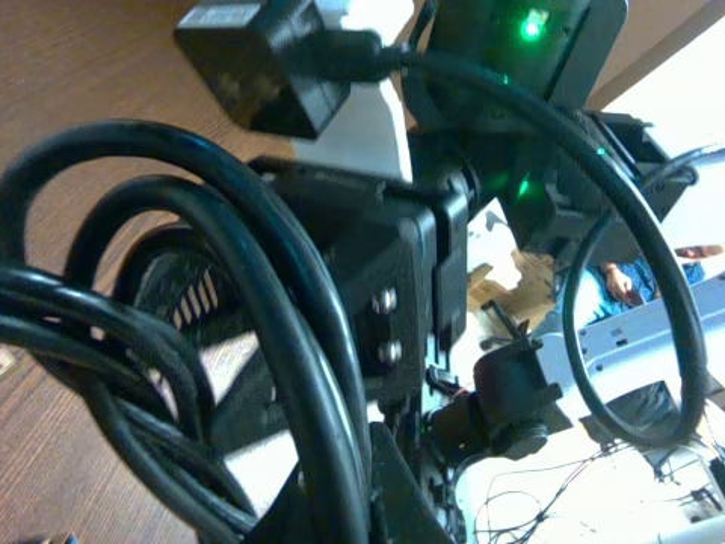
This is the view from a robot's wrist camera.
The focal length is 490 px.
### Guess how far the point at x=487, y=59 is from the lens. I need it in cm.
around 18.7 centimeters

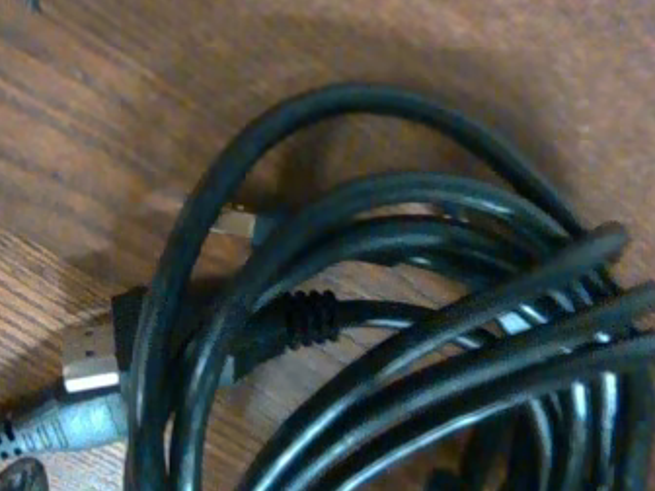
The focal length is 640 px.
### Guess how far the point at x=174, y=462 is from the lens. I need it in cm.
around 9.9 centimeters

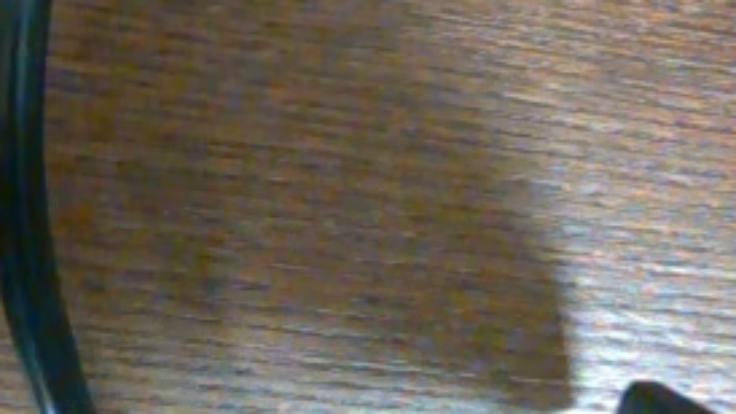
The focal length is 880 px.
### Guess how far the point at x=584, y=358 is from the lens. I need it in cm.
around 11.4 centimeters

